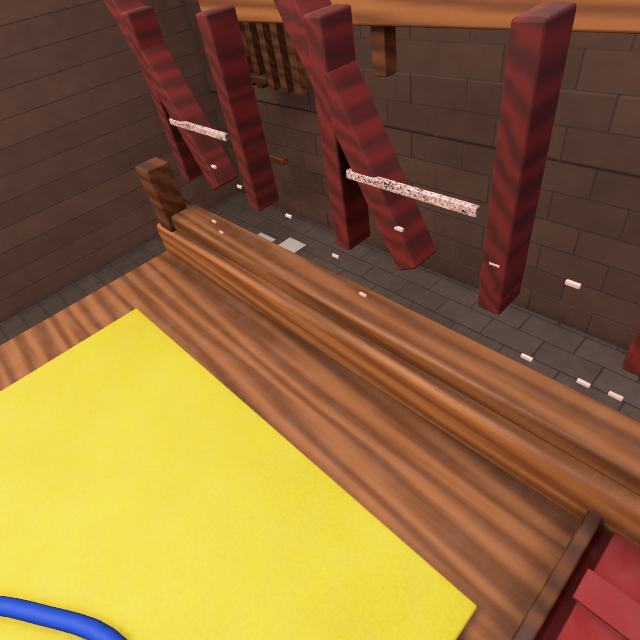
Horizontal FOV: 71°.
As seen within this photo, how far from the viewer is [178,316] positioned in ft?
3.565

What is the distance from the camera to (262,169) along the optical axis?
76.8cm

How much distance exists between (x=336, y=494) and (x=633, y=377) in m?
1.424

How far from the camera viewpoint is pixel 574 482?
1.895 feet

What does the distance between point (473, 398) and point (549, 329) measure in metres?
1.358

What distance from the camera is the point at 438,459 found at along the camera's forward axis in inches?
28.36

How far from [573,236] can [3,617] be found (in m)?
1.800

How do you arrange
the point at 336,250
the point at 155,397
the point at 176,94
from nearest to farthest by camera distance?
the point at 176,94 < the point at 155,397 < the point at 336,250

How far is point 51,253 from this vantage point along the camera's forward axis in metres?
2.467

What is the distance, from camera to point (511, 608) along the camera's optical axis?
562mm

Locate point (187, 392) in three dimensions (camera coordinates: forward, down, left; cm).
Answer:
(89.3, 14.4, 26.4)

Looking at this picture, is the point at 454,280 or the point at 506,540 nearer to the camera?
the point at 506,540

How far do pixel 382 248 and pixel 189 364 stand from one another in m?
1.633

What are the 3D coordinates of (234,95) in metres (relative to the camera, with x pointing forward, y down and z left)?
(0.676, -0.338, 0.129)

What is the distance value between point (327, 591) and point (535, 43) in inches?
25.47

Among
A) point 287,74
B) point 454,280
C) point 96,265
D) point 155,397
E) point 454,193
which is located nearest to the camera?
point 155,397

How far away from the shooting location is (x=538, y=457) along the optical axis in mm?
604

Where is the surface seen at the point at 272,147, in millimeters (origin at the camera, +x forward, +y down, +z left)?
(2587, -994, 274)

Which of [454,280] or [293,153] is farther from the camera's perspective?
[293,153]

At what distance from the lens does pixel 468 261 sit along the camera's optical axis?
6.590 ft

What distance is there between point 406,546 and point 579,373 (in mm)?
1326

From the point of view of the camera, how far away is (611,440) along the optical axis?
55.6 centimetres
